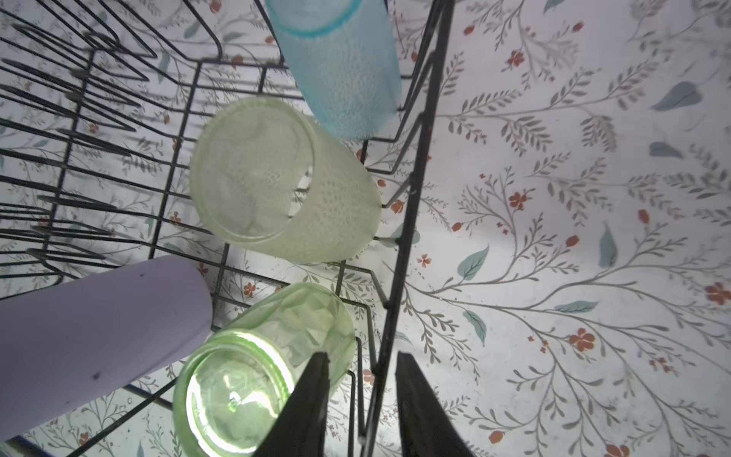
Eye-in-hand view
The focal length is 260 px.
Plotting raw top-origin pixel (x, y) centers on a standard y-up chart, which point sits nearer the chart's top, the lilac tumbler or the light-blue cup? The lilac tumbler
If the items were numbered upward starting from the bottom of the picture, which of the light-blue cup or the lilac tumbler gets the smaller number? The lilac tumbler
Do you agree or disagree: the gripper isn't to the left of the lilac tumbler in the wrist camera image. Agree
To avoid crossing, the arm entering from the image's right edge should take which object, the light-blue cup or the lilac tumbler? The light-blue cup
